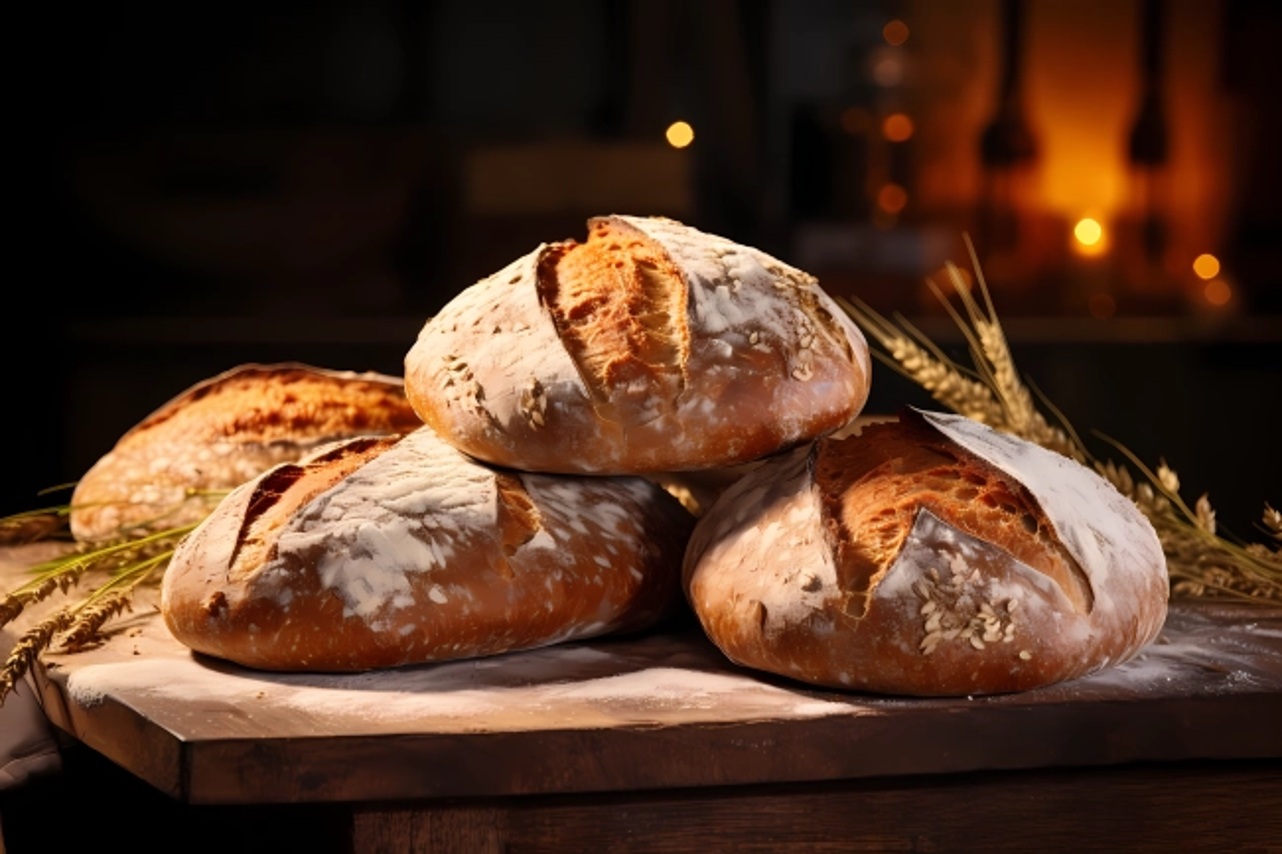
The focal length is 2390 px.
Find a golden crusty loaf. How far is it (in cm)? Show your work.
Pixel: (419, 559)
Opposite edges: (166, 578), (683, 543)
Size in the image = √((683 - 166)² + (578 - 543)²) = 518 px
Actual size ≈ 23.5 cm
Depth = focal length · actual size / size in the image = 2390 · 23.5 / 518 = 108.4 cm
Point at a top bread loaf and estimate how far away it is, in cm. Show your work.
Pixel: (640, 355)
Opposite edges: (407, 367), (864, 348)
Size in the image = √((864 - 407)² + (367 - 348)²) = 457 px
Actual size ≈ 21.5 cm
Depth = focal length · actual size / size in the image = 2390 · 21.5 / 457 = 112.4 cm
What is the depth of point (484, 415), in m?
1.11
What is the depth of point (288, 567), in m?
1.06
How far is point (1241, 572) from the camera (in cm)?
121.9
